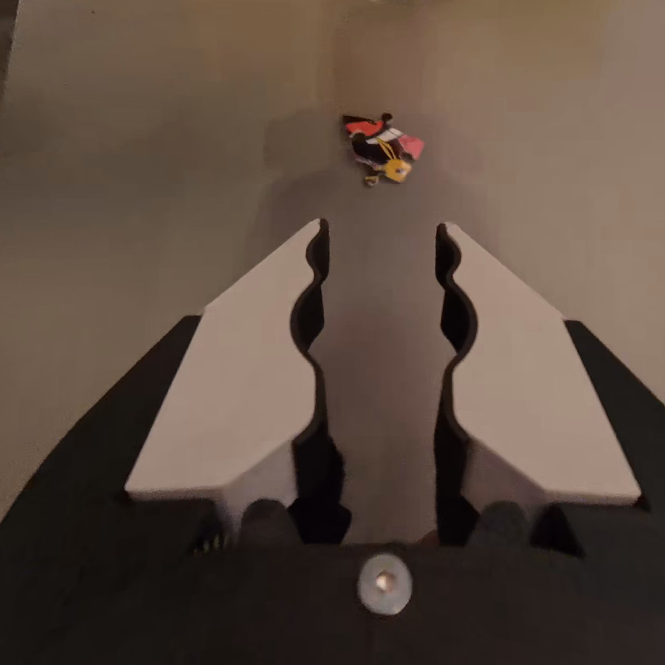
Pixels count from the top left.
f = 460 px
Given pixel (x=612, y=76) and pixel (x=540, y=502), return the one farther from the camera. Answer in JSON.
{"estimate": "pixel (x=612, y=76)"}
What's the camera depth reading for pixel (x=490, y=403), in cm? Round it. Answer in JSON.
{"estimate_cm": 8}
What's the camera's distance to pixel (x=263, y=149), in cm? Round it. Answer in JSON.
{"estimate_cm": 21}
